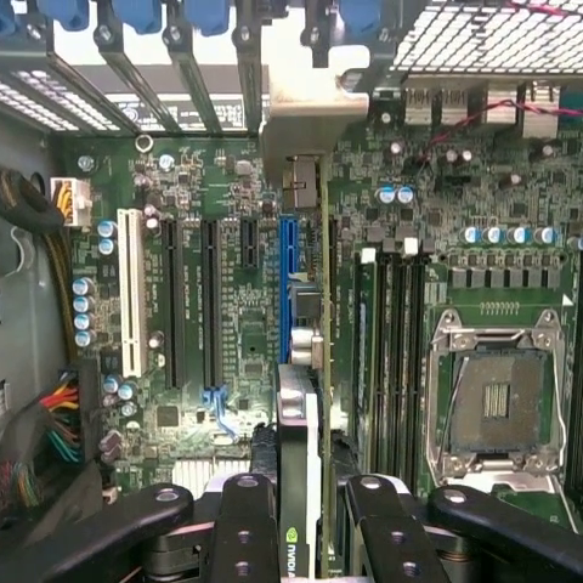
With respect to the picture, does the motherboard near x=493, y=264 head down or up to reach the CPU socket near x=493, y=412?
down

In the robot's view, is the CPU socket narrower than 10 centimeters? (yes/no)
yes

With the gripper camera fixed, should the CPU socket be shifted right or left to centre it horizontally?
left

If the camera stays put, does the motherboard near x=493, y=264 need to go right or left to end up horizontally centred?
left

